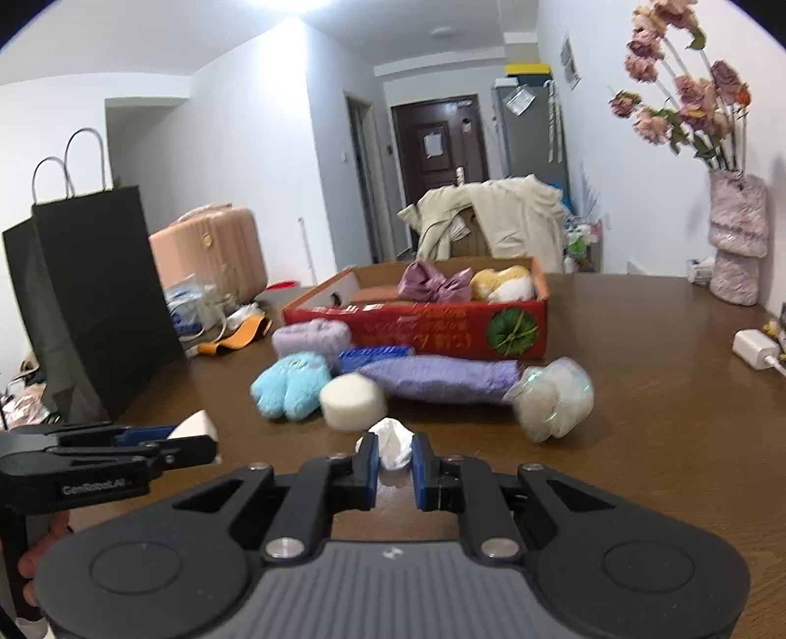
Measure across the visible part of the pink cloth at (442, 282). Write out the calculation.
True size ≈ 10.5 cm
Endpoints: (401, 279), (469, 284)
Size in the image = √((469 − 401)² + (284 − 279)²) = 68 px
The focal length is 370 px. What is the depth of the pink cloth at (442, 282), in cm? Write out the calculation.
Distance from the camera = focal length × true size ÷ size in the image = 370 × 10.5 ÷ 68 = 57.1 cm
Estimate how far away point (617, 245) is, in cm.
147.5
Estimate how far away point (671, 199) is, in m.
0.797
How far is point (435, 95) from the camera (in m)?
3.814
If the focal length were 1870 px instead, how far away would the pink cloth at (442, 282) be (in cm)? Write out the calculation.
Distance from the camera = focal length × true size ÷ size in the image = 1870 × 10.5 ÷ 68 = 288.8 cm
